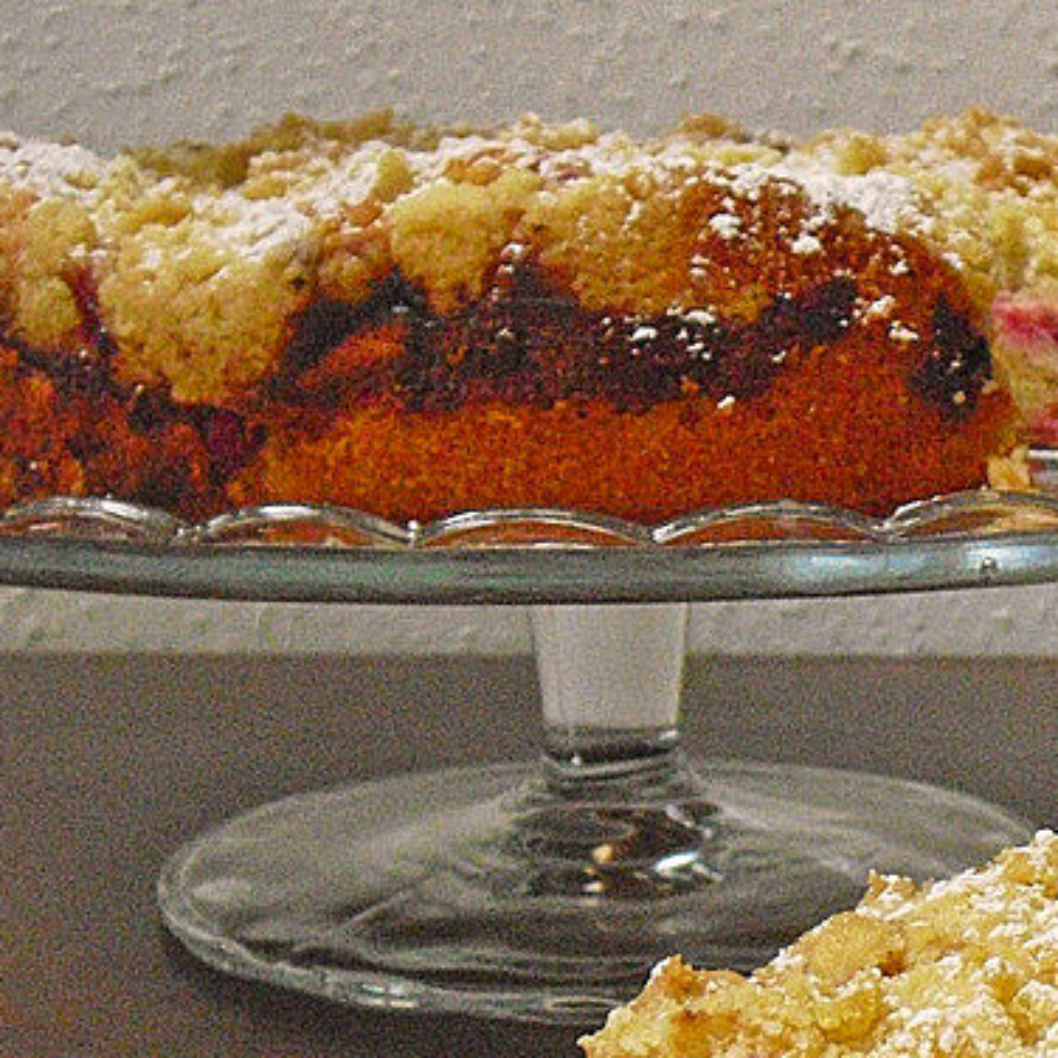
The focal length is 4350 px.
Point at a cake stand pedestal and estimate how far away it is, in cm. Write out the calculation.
Location: (558, 856)
Edges: (161, 915), (1022, 823)
Apparent span = sqrt((1022 - 161)**2 + (915 - 823)**2) = 866 px
True span ~ 14.0 cm
Depth = focal length * true span / apparent span = 4350 * 14.0 / 866 = 70.3 cm
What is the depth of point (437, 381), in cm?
64.8
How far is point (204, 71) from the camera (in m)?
0.898
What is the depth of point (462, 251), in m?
0.646
